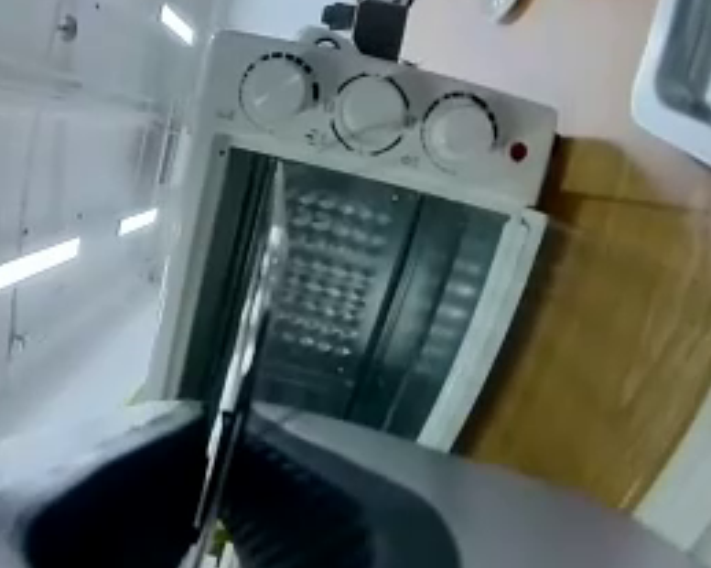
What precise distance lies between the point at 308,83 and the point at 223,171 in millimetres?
89

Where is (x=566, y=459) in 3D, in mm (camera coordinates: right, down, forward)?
(132, 108, 256)

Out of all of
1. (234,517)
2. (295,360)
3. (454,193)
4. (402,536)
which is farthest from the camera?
(295,360)

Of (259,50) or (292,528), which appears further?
(259,50)

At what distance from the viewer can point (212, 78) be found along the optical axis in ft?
0.823

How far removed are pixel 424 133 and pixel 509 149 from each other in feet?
0.209

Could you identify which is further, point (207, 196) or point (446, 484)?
point (207, 196)

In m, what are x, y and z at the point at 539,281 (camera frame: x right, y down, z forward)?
(0.143, 0.001, 0.334)

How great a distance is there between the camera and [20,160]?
263.5 cm

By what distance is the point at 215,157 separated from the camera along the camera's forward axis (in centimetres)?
27.5

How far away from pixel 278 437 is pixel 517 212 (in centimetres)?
27.4

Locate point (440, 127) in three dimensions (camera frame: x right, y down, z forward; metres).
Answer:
(0.061, -0.103, 0.278)

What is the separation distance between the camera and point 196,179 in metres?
0.274

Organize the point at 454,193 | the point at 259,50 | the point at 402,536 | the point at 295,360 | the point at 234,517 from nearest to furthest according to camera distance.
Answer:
the point at 402,536 < the point at 234,517 < the point at 259,50 < the point at 454,193 < the point at 295,360

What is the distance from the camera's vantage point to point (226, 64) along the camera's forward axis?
0.249m

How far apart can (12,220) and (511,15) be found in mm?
3924

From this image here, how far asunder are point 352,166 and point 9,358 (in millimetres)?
4459

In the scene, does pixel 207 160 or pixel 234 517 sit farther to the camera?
pixel 207 160

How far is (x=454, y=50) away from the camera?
0.608m

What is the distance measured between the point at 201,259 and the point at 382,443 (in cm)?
24.7

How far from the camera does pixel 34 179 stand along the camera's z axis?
2.880m

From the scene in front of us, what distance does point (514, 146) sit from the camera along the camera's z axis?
0.963 ft

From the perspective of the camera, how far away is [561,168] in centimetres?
32.4
